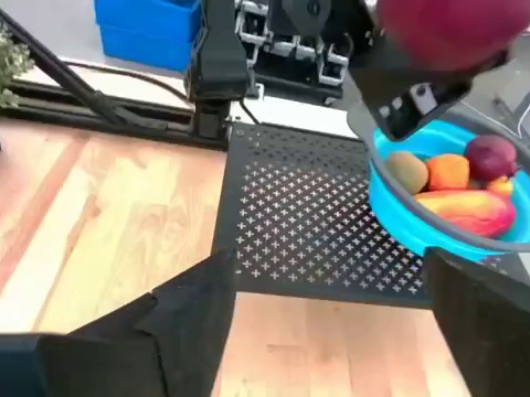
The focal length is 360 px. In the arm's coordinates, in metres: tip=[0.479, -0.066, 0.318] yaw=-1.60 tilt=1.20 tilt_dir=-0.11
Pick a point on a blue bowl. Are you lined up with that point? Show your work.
Blue bowl: pixel (458, 238)
Where the gripper would land if lowered vertically: below the image
Offset right in the image ≈ 0.144 m
Offset up in the image ≈ 0.118 m
Image right, in the arm's axes = (cos(yaw), sin(yaw)) = (cos(-1.60), sin(-1.60)) = (-0.029, -1.000)
Image up, in the arm's axes = (-sin(yaw), cos(yaw)) = (1.000, -0.029)
Move = offset right × image right + offset up × image up = 0.144 × (-0.029, -1.000) + 0.118 × (1.000, -0.029) = (0.114, -0.147) m
Goal = tip + move = (0.479, -0.066) + (0.114, -0.147) = (0.593, -0.213) m
Length of the move = √(0.114² + (-0.147)²) = 0.186 m
Lined up (within 0.02 m)? 0.186 ≥ 0.02, so no
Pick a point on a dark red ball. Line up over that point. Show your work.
Dark red ball: pixel (491, 157)
Where the gripper would land if lowered vertically: below the image
Offset right in the image ≈ 0.205 m
Offset up in the image ≈ 0.218 m
Image right, in the arm's axes = (cos(yaw), sin(yaw)) = (cos(-1.60), sin(-1.60)) = (-0.029, -1.000)
Image up, in the arm's axes = (-sin(yaw), cos(yaw)) = (1.000, -0.029)
Move = offset right × image right + offset up × image up = 0.205 × (-0.029, -1.000) + 0.218 × (1.000, -0.029) = (0.212, -0.211) m
Goal = tip + move = (0.479, -0.066) + (0.212, -0.211) = (0.691, -0.277) m
Length of the move = √(0.212² + (-0.211)²) = 0.299 m
Lined up before the move (within 0.02 m)? 0.299 ≥ 0.02, so no
